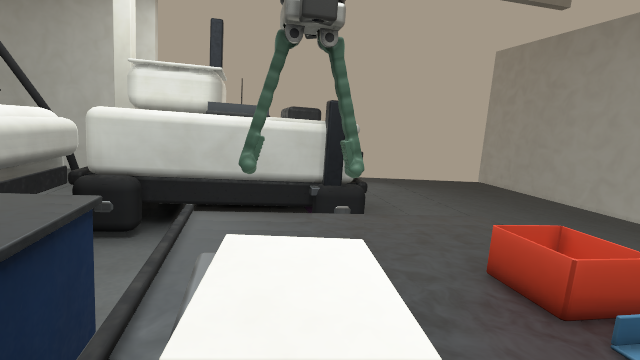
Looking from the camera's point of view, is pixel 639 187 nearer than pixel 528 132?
Yes

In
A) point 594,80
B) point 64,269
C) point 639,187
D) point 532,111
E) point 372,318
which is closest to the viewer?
point 372,318

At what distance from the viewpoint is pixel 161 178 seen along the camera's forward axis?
3711 millimetres

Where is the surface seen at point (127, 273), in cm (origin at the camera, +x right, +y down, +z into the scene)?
(-152.7, 74.2, 279.7)

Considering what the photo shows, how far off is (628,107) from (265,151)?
6590 mm

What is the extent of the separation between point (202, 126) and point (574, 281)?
3.532 m

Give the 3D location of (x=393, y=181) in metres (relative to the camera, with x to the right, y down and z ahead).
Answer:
(1.868, 0.038, 8.963)

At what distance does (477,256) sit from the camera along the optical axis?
96.6cm

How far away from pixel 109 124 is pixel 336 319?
383.4 cm

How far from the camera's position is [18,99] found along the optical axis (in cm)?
706.1

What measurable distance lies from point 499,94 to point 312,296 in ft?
34.571

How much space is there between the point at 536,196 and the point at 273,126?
23.112 ft

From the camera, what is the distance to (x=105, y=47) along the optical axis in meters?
7.224

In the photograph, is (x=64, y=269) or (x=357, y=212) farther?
(x=357, y=212)

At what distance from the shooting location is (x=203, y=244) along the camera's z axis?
90.8 cm

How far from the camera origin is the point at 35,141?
95.44 inches

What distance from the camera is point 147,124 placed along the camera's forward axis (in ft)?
11.625

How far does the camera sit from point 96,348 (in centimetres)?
44.5

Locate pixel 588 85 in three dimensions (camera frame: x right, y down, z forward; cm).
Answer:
(532.1, -187.3, 698.8)

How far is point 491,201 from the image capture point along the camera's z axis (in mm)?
7127

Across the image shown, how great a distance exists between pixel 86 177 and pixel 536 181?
866.0cm

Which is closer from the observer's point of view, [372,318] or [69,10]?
[372,318]

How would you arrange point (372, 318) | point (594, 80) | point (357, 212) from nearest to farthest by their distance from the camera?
point (372, 318)
point (357, 212)
point (594, 80)
